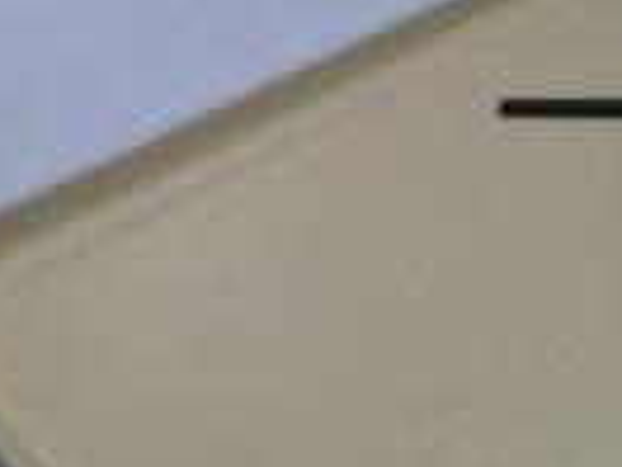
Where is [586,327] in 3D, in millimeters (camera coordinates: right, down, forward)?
(58, 19, 228)

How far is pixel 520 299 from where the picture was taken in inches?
9.27

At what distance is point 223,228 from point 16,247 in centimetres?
5.1

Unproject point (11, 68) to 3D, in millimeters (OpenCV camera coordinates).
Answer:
(-99, -54, 325)

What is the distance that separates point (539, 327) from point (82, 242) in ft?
0.356

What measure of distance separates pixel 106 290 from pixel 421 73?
131 mm

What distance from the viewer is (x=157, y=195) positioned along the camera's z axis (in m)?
0.265

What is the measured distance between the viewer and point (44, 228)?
0.249 metres

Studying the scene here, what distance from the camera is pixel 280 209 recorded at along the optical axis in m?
0.261

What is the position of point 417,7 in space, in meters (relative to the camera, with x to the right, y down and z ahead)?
(0.036, -0.080, 0.362)

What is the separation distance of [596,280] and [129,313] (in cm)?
10.5

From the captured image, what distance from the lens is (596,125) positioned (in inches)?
11.58

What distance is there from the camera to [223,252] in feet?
0.812

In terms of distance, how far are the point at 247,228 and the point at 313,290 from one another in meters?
0.028

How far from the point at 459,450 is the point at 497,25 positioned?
0.182 m

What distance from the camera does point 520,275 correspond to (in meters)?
0.242

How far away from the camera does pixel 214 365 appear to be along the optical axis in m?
0.218

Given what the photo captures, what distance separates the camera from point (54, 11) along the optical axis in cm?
36.0
